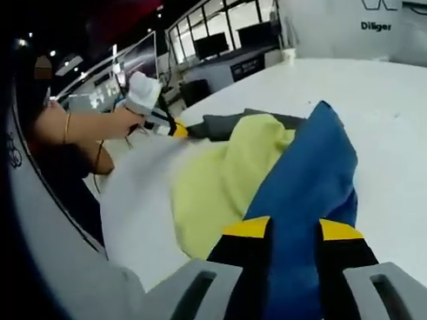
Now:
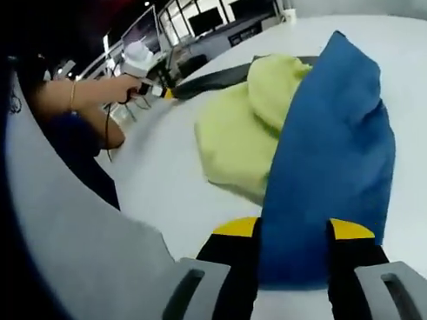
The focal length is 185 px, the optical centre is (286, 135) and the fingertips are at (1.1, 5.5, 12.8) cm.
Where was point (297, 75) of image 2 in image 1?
[278, 146]
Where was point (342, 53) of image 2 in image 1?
[322, 130]
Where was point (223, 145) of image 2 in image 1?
[194, 220]
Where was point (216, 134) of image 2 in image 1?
[190, 204]
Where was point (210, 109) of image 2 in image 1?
[191, 171]
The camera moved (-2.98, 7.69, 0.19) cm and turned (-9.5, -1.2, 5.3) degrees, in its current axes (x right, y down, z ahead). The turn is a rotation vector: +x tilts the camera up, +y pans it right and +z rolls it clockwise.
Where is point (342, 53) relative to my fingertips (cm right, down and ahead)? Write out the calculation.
Same point in image 1: (322, 130)
Lens distortion: too large to triangulate
Depth by eye ≈ 24.3 cm
Right of the camera ≈ 8.1 cm
Down from the camera ≈ -12.1 cm
From the fingertips = (right, down, depth) - fingertips = (8.1, -12.1, 24.3) - (1.1, 5.5, 12.8) = (7.0, -17.6, 11.5) cm
Would the fingertips close on that exact spot? no
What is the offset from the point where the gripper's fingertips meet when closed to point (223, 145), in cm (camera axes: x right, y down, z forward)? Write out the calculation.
Same point in image 1: (194, 220)
Lens distortion: too large to triangulate
Depth by eye ≈ 23.2 cm
Right of the camera ≈ -8.2 cm
Down from the camera ≈ 1.3 cm
From the fingertips = (right, down, depth) - fingertips = (-8.2, 1.3, 23.2) - (1.1, 5.5, 12.8) = (-9.3, -4.2, 10.4) cm
Would the fingertips close on that exact spot? no
